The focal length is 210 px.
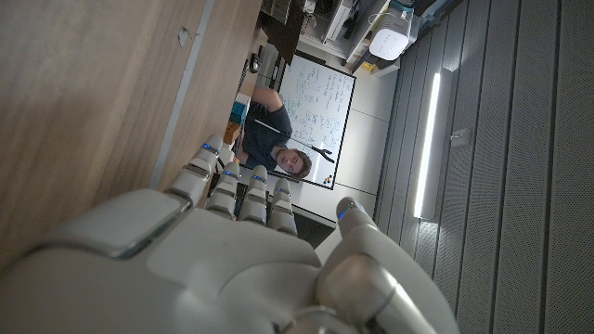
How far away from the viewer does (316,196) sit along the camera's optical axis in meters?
2.27

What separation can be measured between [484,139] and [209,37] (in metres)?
1.78

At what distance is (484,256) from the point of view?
1.23 metres

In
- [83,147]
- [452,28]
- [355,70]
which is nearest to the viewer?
[83,147]

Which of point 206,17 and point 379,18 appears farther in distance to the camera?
point 379,18

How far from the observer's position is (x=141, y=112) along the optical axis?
16.1 centimetres

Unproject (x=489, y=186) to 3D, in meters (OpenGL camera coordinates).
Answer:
(1.230, -0.081, -1.287)

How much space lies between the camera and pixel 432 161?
1644mm

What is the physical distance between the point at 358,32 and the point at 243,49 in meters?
2.05

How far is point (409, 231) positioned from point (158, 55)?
6.853 feet

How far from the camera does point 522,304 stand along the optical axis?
1027 millimetres

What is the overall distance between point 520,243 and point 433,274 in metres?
0.57

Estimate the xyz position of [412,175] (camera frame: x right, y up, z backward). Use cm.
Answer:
(112.3, -3.3, -193.2)

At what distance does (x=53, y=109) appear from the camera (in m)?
0.10

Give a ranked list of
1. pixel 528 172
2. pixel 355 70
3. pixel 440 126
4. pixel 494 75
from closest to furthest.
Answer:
pixel 528 172 → pixel 494 75 → pixel 440 126 → pixel 355 70

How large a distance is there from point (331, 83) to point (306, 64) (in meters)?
0.32

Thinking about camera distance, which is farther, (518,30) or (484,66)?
(484,66)

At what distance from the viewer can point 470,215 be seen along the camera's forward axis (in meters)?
1.36

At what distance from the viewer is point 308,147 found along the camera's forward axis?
2054 mm

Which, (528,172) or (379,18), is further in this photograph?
(379,18)

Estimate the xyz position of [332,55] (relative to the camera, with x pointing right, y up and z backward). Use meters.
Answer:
(0.445, 1.210, -2.303)

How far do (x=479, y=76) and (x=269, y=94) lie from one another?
1.54m

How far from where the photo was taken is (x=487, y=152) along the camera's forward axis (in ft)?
4.39
